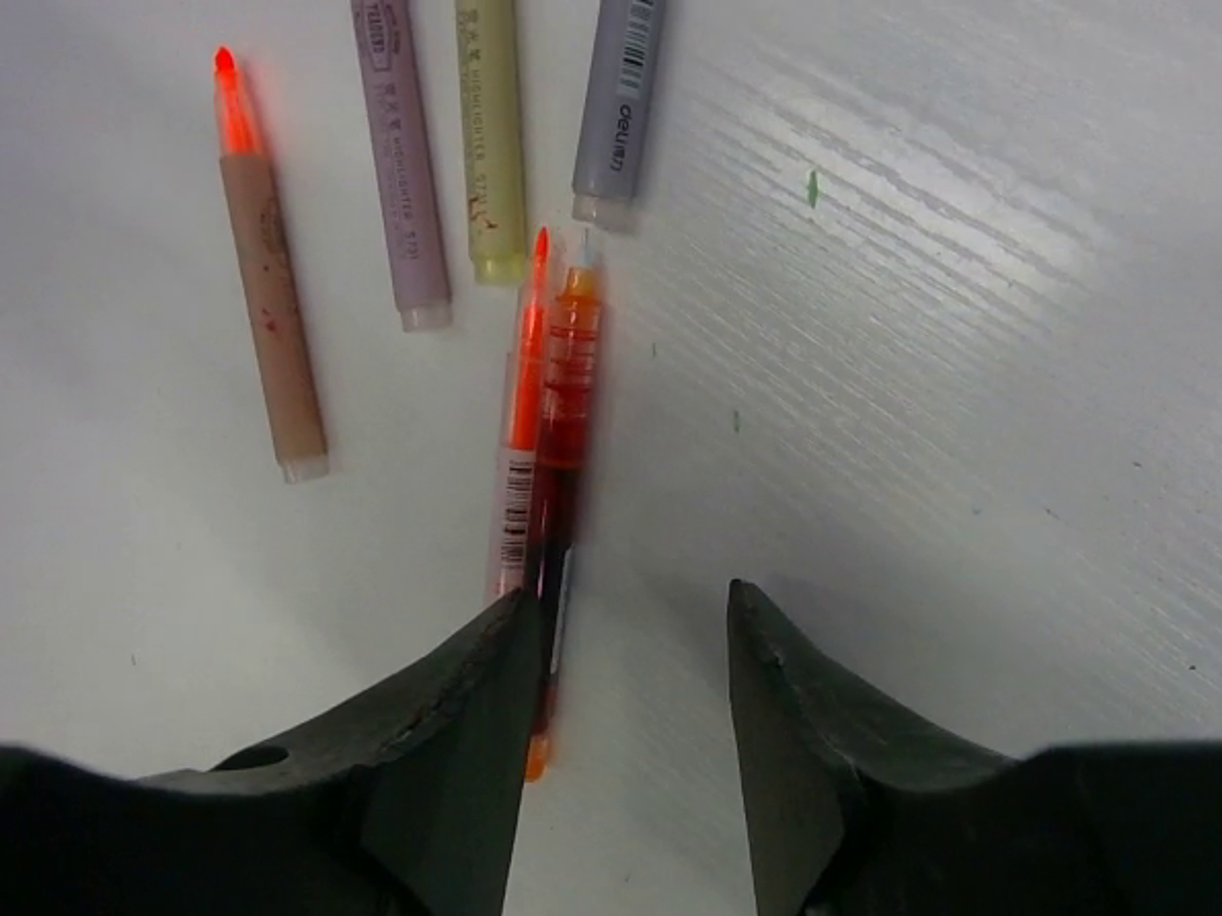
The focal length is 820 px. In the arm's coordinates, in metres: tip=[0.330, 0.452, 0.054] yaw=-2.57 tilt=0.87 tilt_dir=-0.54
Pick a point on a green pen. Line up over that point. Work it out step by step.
Green pen: pixel (489, 216)
Where the gripper would land: (677, 584)
Offset right in the picture ≈ -0.034 m
Offset up in the picture ≈ 0.073 m
Picture right, in the arm's axes = (cos(yaw), sin(yaw)) = (cos(-2.57), sin(-2.57)) = (-0.841, -0.541)
Picture up, in the arm's axes = (-sin(yaw), cos(yaw)) = (0.541, -0.841)
Move = offset right * picture right + offset up * picture up = -0.034 * (-0.841, -0.541) + 0.073 * (0.541, -0.841) = (0.068, -0.043) m
New position = tip + move = (0.330, 0.452) + (0.068, -0.043) = (0.398, 0.409) m
Length of the move = sqrt(0.068^2 + (-0.043)^2) = 0.080 m
Already lined up (within 0.02 m)? 0.080 >= 0.02, so no
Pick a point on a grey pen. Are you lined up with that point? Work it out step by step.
Grey pen: pixel (613, 128)
Where the gripper would land: (677, 584)
Offset right in the picture ≈ -0.004 m
Offset up in the picture ≈ 0.085 m
Picture right, in the arm's axes = (cos(yaw), sin(yaw)) = (cos(-2.57), sin(-2.57)) = (-0.841, -0.541)
Picture up, in the arm's axes = (-sin(yaw), cos(yaw)) = (0.541, -0.841)
Move = offset right * picture right + offset up * picture up = -0.004 * (-0.841, -0.541) + 0.085 * (0.541, -0.841) = (0.049, -0.069) m
New position = tip + move = (0.330, 0.452) + (0.049, -0.069) = (0.379, 0.383) m
Length of the move = sqrt(0.049^2 + (-0.069)^2) = 0.085 m
Lined up (within 0.02 m)? 0.085 >= 0.02, so no
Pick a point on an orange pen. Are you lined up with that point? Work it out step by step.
Orange pen: pixel (243, 163)
Where the gripper would land: (677, 584)
Offset right in the picture ≈ -0.107 m
Offset up in the picture ≈ 0.094 m
Picture right, in the arm's axes = (cos(yaw), sin(yaw)) = (cos(-2.57), sin(-2.57)) = (-0.841, -0.541)
Picture up, in the arm's axes = (-sin(yaw), cos(yaw)) = (0.541, -0.841)
Move = offset right * picture right + offset up * picture up = -0.107 * (-0.841, -0.541) + 0.094 * (0.541, -0.841) = (0.141, -0.021) m
New position = tip + move = (0.330, 0.452) + (0.141, -0.021) = (0.471, 0.431) m
Length of the move = sqrt(0.141^2 + (-0.021)^2) = 0.143 m
Lined up (within 0.02 m)? 0.143 >= 0.02, so no
